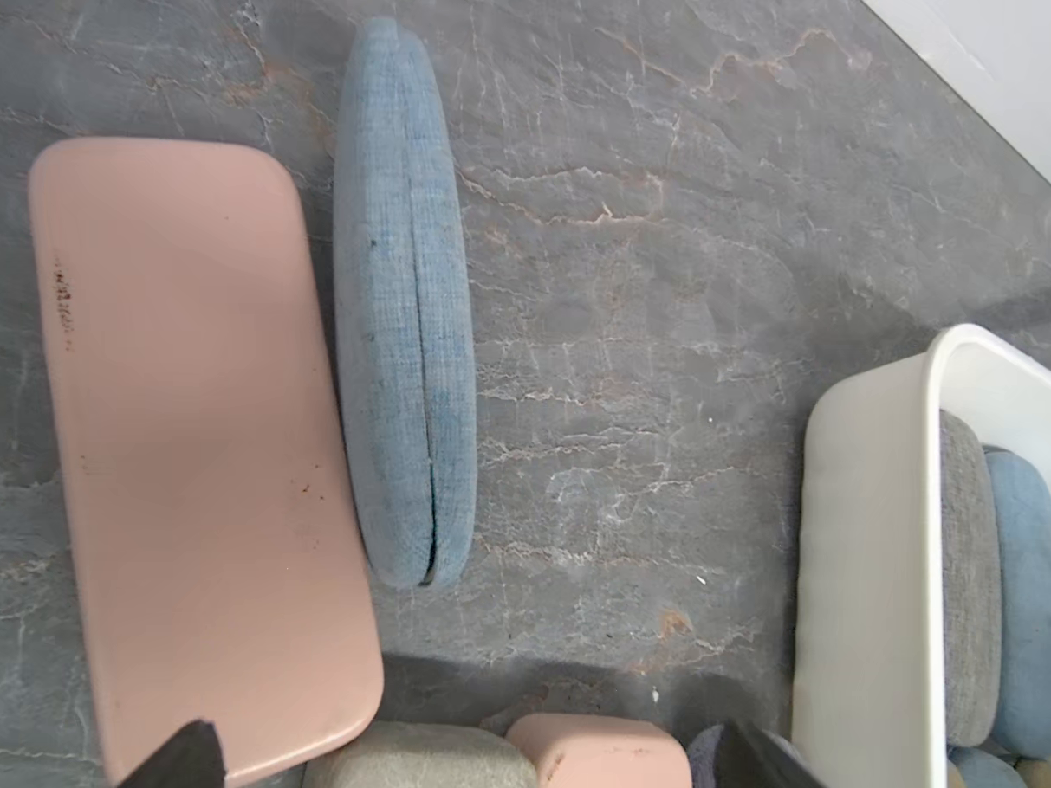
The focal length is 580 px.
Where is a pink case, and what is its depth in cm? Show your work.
Pixel: (220, 564)
Edges: (155, 140), (252, 780)
Span in the image = √((252 - 155)² + (780 - 140)²) = 647 px
True span ≈ 16.1 cm
Depth = focal length · true span / span in the image = 580 · 16.1 / 647 = 14.4 cm
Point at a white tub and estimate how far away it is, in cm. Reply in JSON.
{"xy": [867, 729], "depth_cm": 22.7}
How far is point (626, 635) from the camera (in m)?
0.242
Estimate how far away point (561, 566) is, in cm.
23.3
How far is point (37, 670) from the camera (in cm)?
15.5
